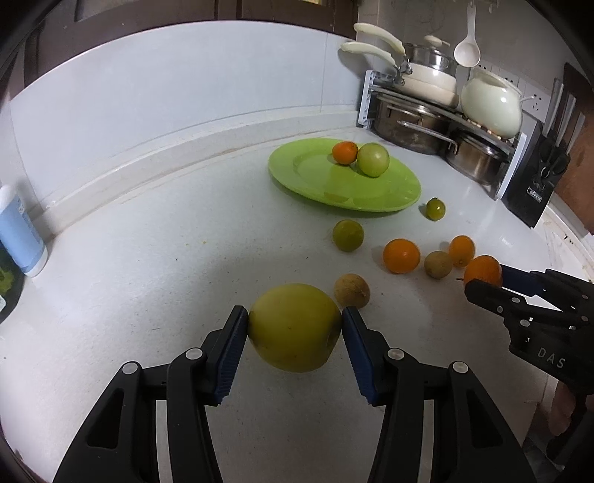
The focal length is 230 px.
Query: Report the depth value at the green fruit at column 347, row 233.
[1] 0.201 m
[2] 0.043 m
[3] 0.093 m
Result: 1
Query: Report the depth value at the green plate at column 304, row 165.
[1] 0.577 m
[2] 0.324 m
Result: 2
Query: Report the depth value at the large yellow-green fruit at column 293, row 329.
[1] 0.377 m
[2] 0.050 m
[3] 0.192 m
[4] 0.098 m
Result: 4
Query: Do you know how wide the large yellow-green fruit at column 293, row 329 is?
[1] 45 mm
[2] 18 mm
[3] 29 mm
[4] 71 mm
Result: 1
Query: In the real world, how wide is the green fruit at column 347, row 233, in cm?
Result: 2.9 cm.
